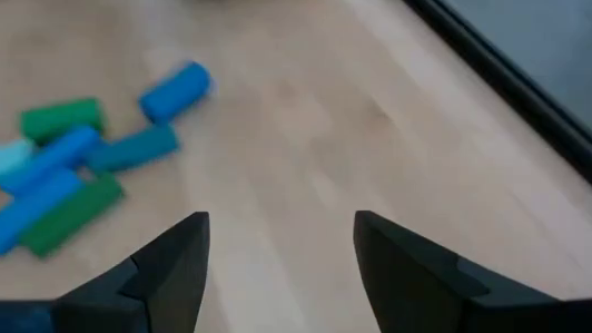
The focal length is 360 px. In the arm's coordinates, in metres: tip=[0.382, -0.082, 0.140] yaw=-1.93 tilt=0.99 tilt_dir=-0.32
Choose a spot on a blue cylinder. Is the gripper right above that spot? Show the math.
Blue cylinder: pixel (177, 92)
Where the gripper would land: (276, 327)
Gap right in the picture ≈ -0.078 m
Gap up in the picture ≈ 0.179 m
Picture right, in the arm's axes = (cos(yaw), sin(yaw)) = (cos(-1.93), sin(-1.93)) = (-0.352, -0.936)
Picture up, in the arm's axes = (-sin(yaw), cos(yaw)) = (0.936, -0.352)
Move = gap right × picture right + gap up × picture up = -0.078 × (-0.352, -0.936) + 0.179 × (0.936, -0.352) = (0.195, 0.010) m
Goal = tip + move = (0.382, -0.082) + (0.195, 0.010) = (0.577, -0.072) m
Length of the move = √(0.195² + 0.010²) = 0.195 m
Lined up (within 0.02 m)? 0.195 ≥ 0.02, so no
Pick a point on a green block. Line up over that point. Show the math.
Green block: pixel (84, 206)
Where the gripper would land: (276, 327)
Gap right in the picture ≈ -0.137 m
Gap up in the picture ≈ 0.077 m
Picture right, in the arm's axes = (cos(yaw), sin(yaw)) = (cos(-1.93), sin(-1.93)) = (-0.352, -0.936)
Picture up, in the arm's axes = (-sin(yaw), cos(yaw)) = (0.936, -0.352)
Move = gap right × picture right + gap up × picture up = -0.137 × (-0.352, -0.936) + 0.077 × (0.936, -0.352) = (0.120, 0.101) m
Goal = tip + move = (0.382, -0.082) + (0.120, 0.101) = (0.502, 0.019) m
Length of the move = √(0.120² + 0.101²) = 0.157 m
Lined up to begin with (within 0.02 m)? 0.157 ≥ 0.02, so no
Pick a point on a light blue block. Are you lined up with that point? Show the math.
Light blue block: pixel (7, 156)
Where the gripper would land: (276, 327)
Gap right in the picture ≈ -0.207 m
Gap up in the picture ≈ 0.119 m
Picture right, in the arm's axes = (cos(yaw), sin(yaw)) = (cos(-1.93), sin(-1.93)) = (-0.352, -0.936)
Picture up, in the arm's axes = (-sin(yaw), cos(yaw)) = (0.936, -0.352)
Move = gap right × picture right + gap up × picture up = -0.207 × (-0.352, -0.936) + 0.119 × (0.936, -0.352) = (0.184, 0.152) m
Goal = tip + move = (0.382, -0.082) + (0.184, 0.152) = (0.566, 0.070) m
Length of the move = √(0.184² + 0.152²) = 0.239 m
Lined up (within 0.02 m)? 0.239 ≥ 0.02, so no
